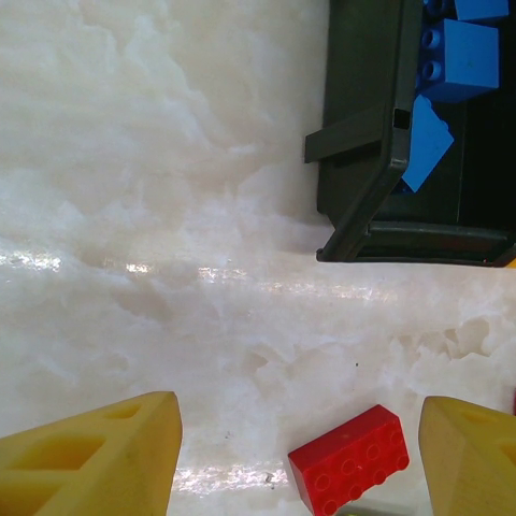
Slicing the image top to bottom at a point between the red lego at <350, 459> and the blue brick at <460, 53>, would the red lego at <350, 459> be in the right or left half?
left
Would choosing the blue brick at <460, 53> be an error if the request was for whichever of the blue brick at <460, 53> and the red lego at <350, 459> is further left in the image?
yes
